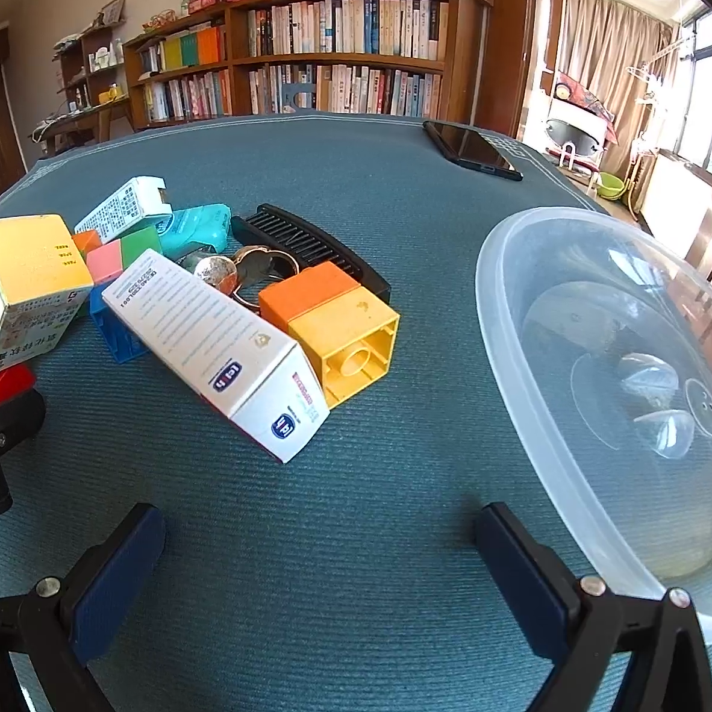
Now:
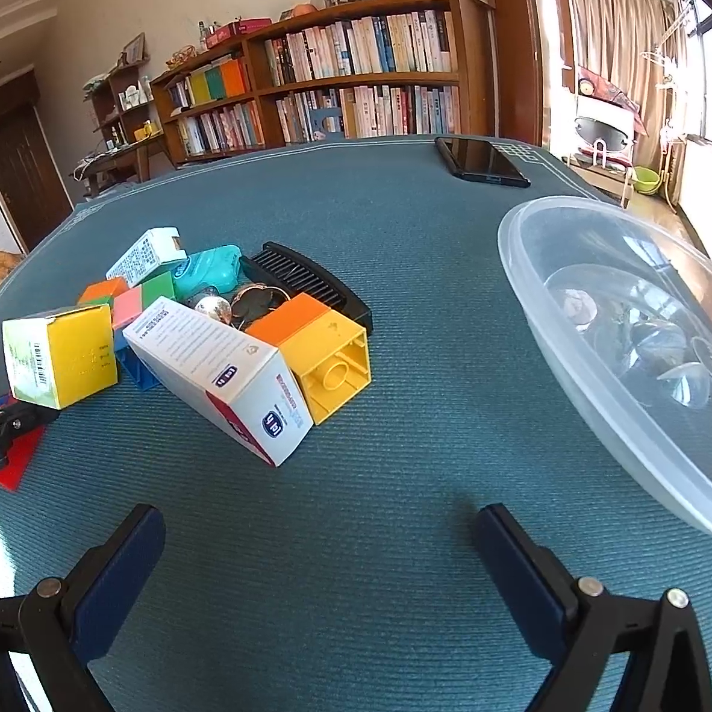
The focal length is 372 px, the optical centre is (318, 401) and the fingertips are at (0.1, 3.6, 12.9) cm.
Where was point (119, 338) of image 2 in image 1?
[96, 300]
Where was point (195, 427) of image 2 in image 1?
[187, 407]
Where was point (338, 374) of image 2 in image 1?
[357, 361]
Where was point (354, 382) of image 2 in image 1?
[371, 371]
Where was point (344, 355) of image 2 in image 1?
[368, 342]
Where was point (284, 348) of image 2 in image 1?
[300, 326]
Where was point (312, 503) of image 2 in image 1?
[321, 501]
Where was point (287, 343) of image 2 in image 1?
[304, 318]
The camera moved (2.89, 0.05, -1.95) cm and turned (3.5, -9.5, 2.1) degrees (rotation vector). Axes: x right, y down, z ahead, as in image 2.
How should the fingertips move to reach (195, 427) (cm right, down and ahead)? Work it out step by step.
Same point in image 1: (187, 407)
Lens distortion: small
With the camera's turn undone = (187, 407) rotated by (-3.5, 9.5, -2.1) degrees = (253, 433)
Parallax in x = 253 − 195 = 58 px
Pixels from centre = 253 − 318 = -65 px
Depth = (focal length × move right − pixels from centre × move ahead) ÷ parallax = (372 × 2.89 − (-65) × (-1.95)) ÷ 58 = (1075.08 − 126.75) ÷ 58 = 948.33 ÷ 58 = 16.4 cm
Right of the camera ≈ -5.7 cm
Down from the camera ≈ 1.2 cm
From the fingertips = (right, down, depth) − fingertips = (-5.7, 1.2, 16.4) − (0.1, 3.6, 12.9) = (-5.8, -2.4, 3.5) cm
Between the fingers? no
